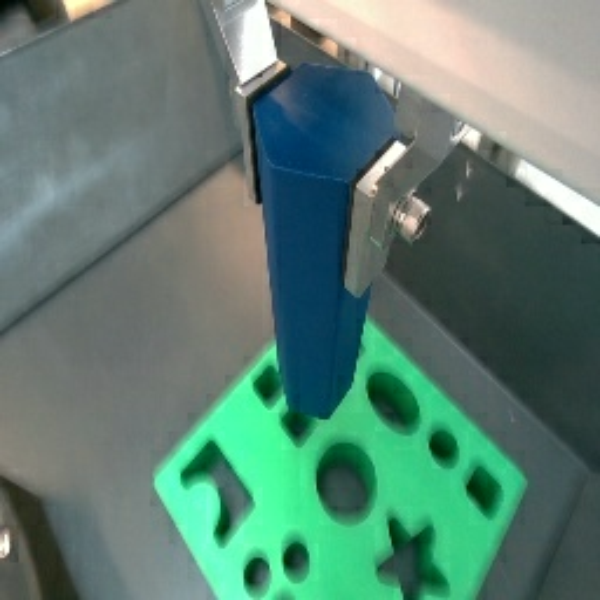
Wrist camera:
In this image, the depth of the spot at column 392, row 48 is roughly 8.0cm.
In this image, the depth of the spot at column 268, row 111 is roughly 12.9cm.
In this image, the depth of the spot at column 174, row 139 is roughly 53.6cm.
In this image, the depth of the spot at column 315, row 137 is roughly 12.3cm.
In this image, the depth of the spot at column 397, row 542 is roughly 33.2cm.
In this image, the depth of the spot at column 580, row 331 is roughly 33.2cm.
